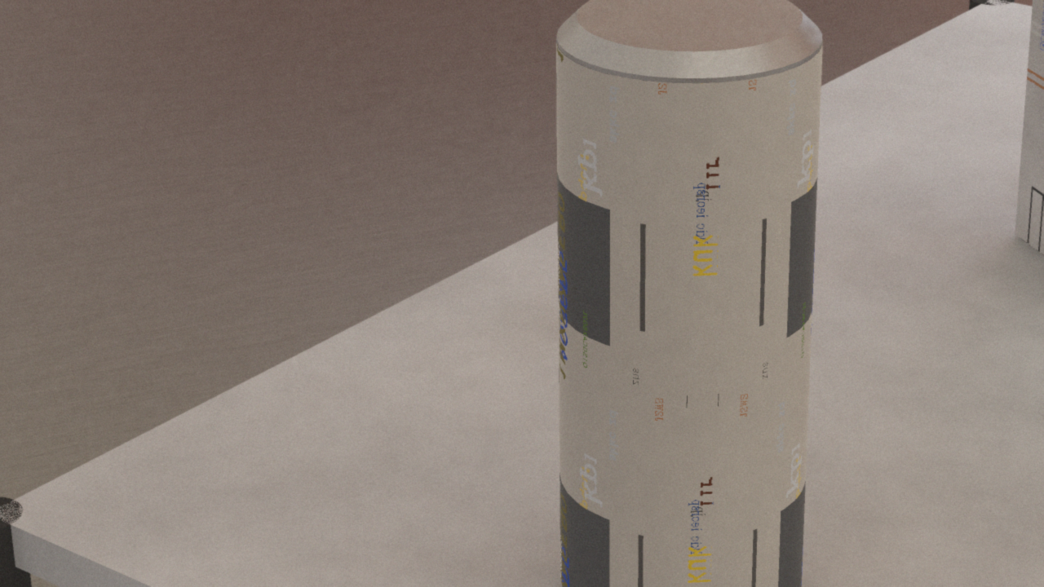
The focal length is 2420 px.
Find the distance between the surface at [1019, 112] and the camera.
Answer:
Roughly 0.82 metres
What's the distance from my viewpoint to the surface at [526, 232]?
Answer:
Roughly 2.11 metres
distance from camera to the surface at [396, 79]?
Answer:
Roughly 2.48 metres
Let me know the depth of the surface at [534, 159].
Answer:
Roughly 2.27 metres
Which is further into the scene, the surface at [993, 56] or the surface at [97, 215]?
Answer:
The surface at [97, 215]
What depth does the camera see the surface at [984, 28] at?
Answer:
Roughly 0.90 metres
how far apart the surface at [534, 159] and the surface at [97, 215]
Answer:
Roughly 0.41 metres
